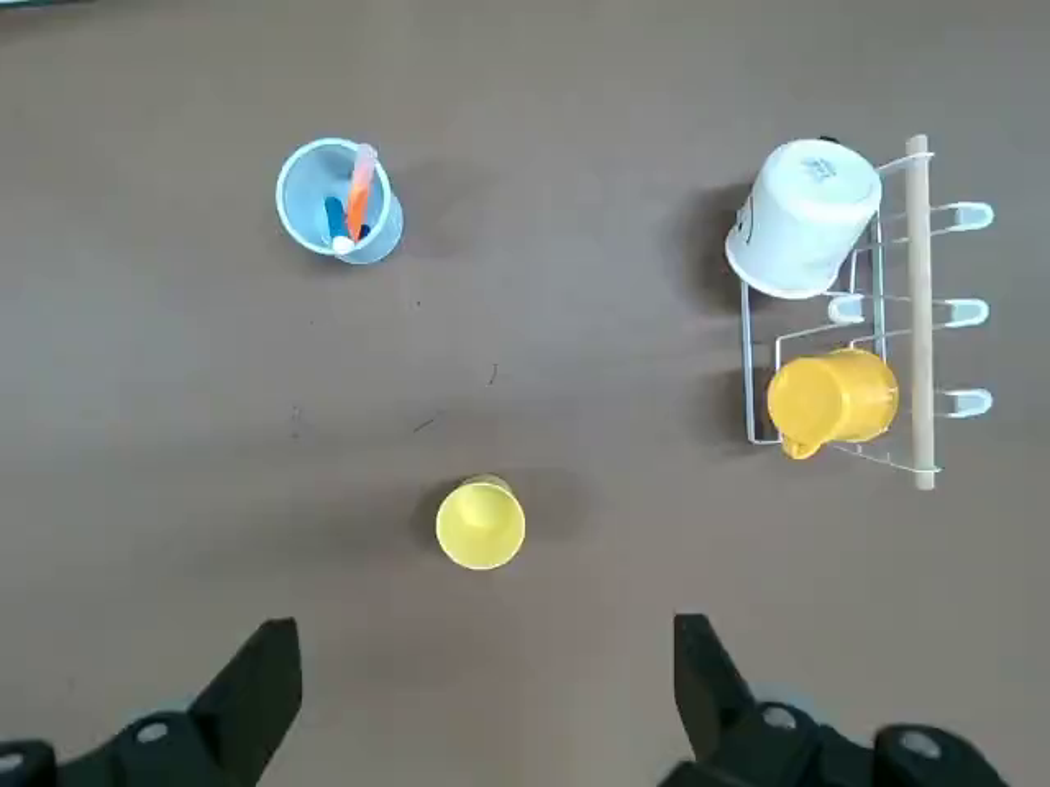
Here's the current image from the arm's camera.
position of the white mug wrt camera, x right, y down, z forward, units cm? (20.3, -14.1, 44.7)
